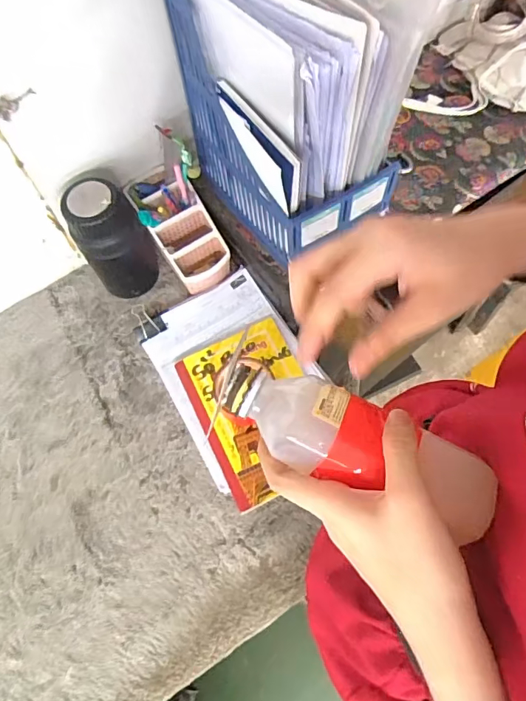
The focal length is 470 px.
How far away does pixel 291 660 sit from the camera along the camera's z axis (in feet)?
3.802

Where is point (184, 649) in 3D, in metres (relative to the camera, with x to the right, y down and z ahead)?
(-0.098, 0.373, 0.583)

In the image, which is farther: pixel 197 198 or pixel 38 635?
pixel 197 198

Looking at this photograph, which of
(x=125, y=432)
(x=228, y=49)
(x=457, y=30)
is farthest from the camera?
(x=457, y=30)

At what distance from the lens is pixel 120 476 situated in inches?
26.62

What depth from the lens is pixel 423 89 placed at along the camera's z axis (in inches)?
33.77

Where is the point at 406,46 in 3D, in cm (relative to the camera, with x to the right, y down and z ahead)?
(14.4, -30.5, 47.0)

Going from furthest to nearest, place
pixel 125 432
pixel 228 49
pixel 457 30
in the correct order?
1. pixel 457 30
2. pixel 125 432
3. pixel 228 49

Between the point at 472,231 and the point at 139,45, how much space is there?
1.813ft

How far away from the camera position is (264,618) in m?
0.602

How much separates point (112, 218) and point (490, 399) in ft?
1.748

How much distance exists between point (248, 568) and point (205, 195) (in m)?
0.578

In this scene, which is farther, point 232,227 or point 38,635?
point 232,227

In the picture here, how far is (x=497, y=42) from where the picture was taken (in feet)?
2.678

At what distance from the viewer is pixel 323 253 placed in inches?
10.52

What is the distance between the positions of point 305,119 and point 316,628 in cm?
50.8

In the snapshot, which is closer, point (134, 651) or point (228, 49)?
point (228, 49)

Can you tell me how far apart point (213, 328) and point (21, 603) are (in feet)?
1.504

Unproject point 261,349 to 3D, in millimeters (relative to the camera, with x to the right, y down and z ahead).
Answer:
(-3, -2, 734)

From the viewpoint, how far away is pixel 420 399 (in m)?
0.439

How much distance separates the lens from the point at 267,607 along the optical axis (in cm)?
60.5

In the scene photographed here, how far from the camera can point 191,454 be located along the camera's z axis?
0.682 meters

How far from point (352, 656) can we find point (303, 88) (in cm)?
52.1
